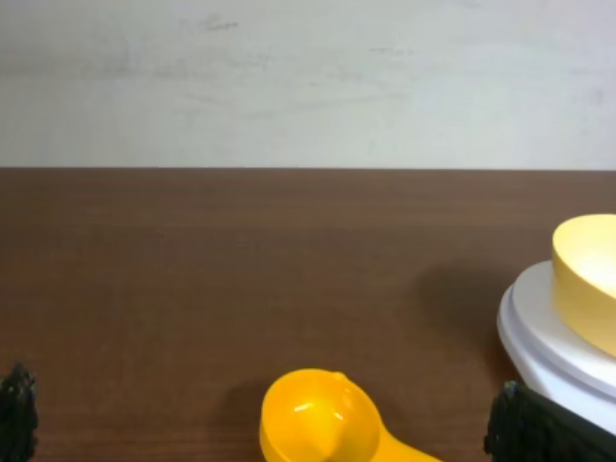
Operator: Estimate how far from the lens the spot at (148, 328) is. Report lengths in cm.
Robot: 35.8 cm.
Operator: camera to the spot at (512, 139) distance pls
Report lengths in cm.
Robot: 63.3 cm.
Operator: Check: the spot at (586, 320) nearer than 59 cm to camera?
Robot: Yes.
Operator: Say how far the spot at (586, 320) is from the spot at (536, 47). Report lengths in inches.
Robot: 15.5 in.
